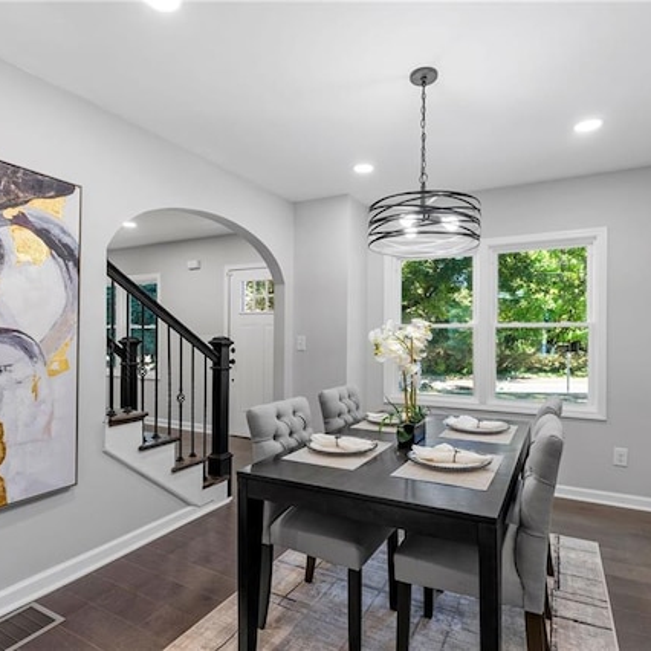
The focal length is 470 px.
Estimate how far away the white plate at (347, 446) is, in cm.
211.5
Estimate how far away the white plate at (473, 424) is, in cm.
263.1
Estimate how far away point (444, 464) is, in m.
1.88
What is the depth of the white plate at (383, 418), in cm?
281.6
